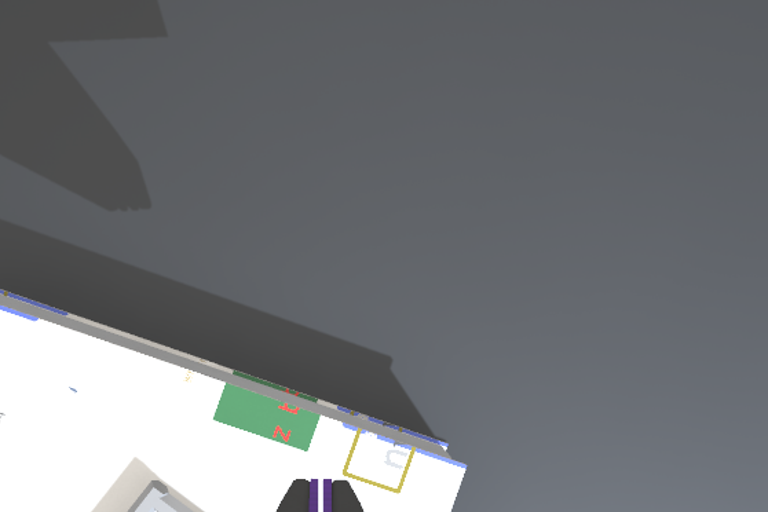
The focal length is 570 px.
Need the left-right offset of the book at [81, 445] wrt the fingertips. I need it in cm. For the book at [81, 445]: 7.5 centimeters left.
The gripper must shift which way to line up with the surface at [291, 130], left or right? Left, judging by the image.
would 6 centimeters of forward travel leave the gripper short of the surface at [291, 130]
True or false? True.
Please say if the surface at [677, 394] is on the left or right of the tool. Going by the photo, right.
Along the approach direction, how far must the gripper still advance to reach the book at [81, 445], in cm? Estimated 2.8 centimeters.
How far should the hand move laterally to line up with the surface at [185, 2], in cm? 4.9 centimeters left.
